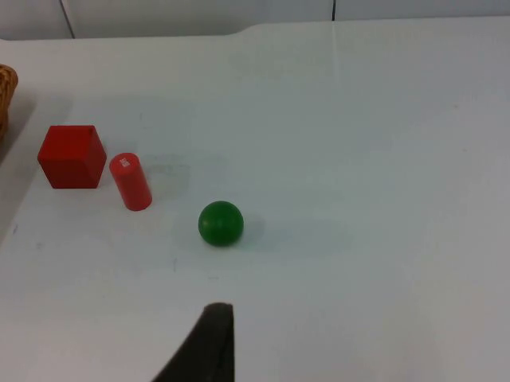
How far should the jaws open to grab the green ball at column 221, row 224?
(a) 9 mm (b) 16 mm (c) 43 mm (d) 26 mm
(c) 43 mm
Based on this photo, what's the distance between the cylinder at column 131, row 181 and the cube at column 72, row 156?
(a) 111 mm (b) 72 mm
(b) 72 mm
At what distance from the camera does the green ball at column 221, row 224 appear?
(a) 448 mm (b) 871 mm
(a) 448 mm
